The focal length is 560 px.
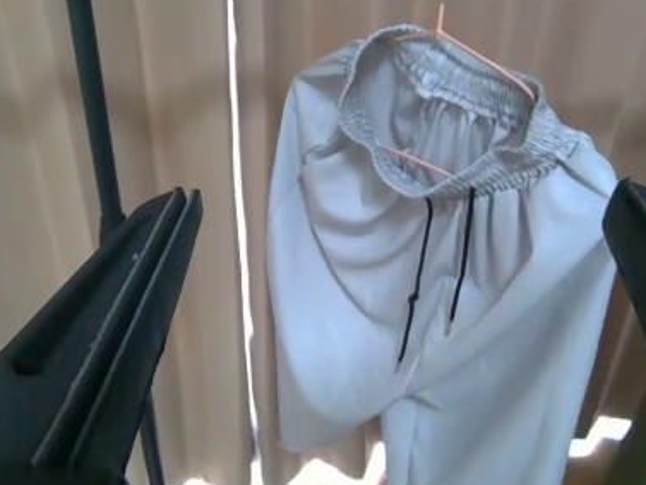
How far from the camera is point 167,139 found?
0.70m

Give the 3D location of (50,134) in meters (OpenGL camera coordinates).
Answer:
(-0.322, 0.129, -0.674)

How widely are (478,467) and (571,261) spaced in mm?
253

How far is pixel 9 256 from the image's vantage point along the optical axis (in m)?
0.77

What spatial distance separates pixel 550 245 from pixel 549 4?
40.7cm

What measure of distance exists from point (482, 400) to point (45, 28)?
599 millimetres

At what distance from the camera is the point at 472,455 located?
1.815ft

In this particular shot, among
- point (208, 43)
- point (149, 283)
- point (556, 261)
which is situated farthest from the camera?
point (208, 43)

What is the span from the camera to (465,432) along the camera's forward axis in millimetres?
553

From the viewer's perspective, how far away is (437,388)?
542mm

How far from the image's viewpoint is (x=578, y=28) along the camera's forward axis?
0.69 m

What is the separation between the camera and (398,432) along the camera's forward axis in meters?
0.61

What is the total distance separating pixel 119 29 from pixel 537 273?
1.698ft

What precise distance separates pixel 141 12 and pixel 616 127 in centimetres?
65.5

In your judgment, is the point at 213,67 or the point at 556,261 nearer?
the point at 556,261

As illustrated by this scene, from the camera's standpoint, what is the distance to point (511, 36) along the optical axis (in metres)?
0.68

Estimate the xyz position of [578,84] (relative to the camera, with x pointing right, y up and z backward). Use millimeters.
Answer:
(349, 216, -733)

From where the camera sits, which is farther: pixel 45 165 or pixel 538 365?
pixel 45 165

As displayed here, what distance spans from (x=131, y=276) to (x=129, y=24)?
0.59m

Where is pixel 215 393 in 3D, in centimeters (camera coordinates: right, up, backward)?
(-17.7, -24.9, -93.7)

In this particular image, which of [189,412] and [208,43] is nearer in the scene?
[208,43]

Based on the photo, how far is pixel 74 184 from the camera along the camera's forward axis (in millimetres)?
710

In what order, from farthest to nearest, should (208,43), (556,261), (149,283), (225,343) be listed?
(225,343) → (208,43) → (556,261) → (149,283)
